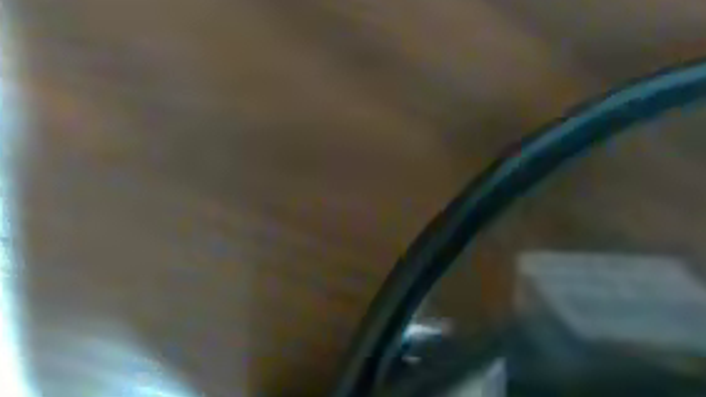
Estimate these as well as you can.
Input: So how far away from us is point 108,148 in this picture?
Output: 8.2 cm
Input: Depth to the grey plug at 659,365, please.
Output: 9.6 cm
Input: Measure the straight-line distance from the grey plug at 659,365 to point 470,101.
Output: 4.0 cm
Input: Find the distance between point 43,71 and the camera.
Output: 7.9 cm
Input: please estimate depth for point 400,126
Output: 8.4 cm
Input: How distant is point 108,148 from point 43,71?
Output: 1.0 cm
